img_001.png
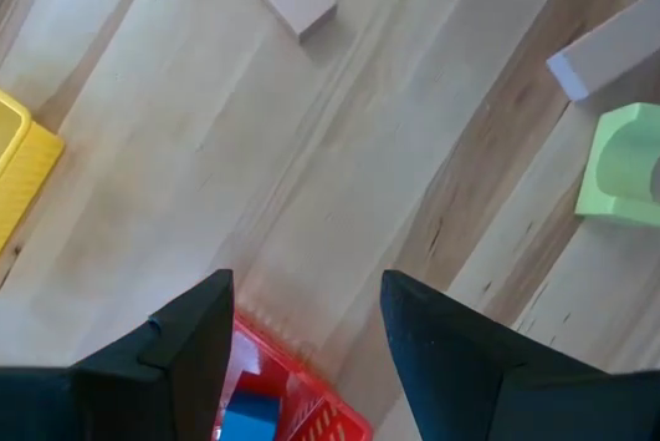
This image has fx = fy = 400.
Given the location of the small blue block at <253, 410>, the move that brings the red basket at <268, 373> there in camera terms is 0.7 cm to the left, 1.4 cm down and 2.2 cm back.
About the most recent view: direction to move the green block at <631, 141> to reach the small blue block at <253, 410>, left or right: left
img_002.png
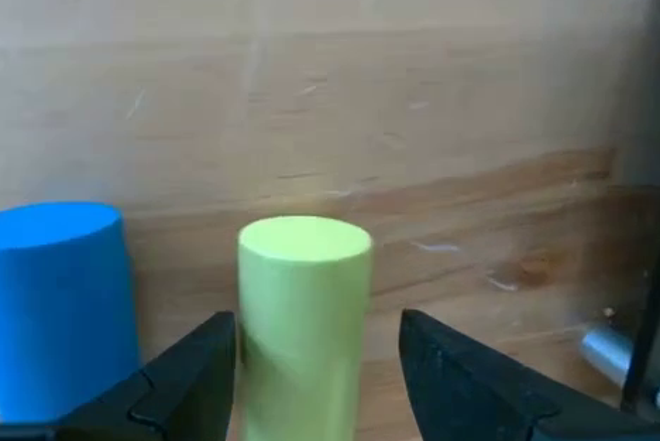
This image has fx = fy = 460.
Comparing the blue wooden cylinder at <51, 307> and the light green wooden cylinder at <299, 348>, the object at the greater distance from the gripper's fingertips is the blue wooden cylinder.
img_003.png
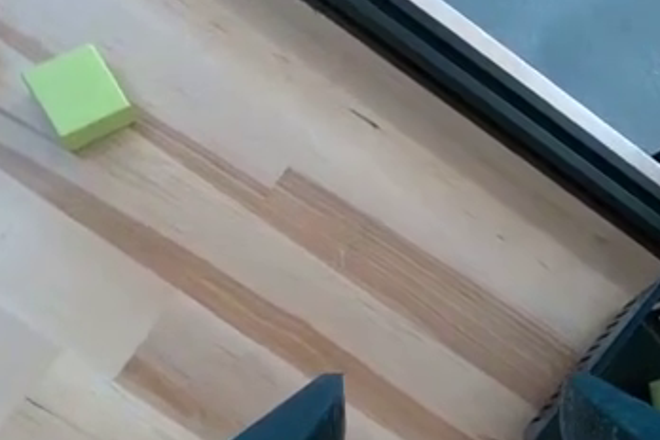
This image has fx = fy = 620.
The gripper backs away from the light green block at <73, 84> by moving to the right.
